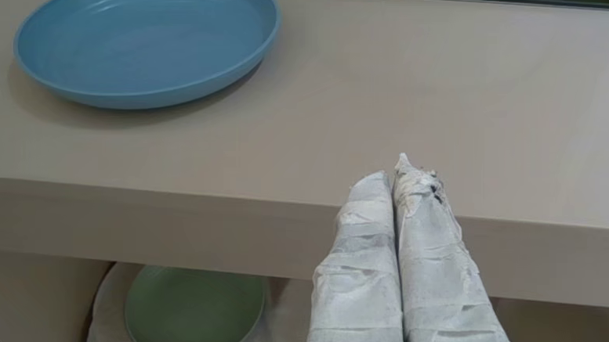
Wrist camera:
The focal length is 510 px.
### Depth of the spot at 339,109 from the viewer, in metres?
About 0.341 metres.

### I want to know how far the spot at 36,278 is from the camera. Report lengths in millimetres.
About 612 millimetres from the camera.

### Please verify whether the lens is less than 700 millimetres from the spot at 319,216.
yes

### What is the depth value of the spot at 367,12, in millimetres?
Looks like 435 millimetres.

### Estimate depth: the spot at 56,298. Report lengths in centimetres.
Around 64.8 centimetres.

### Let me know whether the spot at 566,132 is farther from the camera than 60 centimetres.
no

